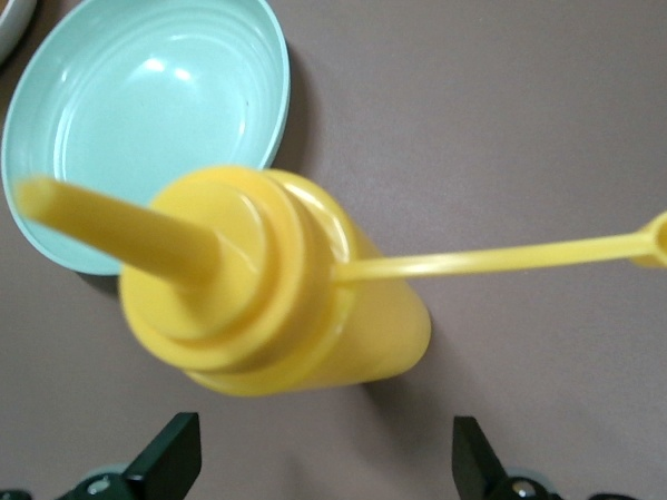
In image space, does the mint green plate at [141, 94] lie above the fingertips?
yes

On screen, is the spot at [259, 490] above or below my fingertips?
below

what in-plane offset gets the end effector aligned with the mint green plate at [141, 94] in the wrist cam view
left by 132 millimeters, up by 161 millimeters

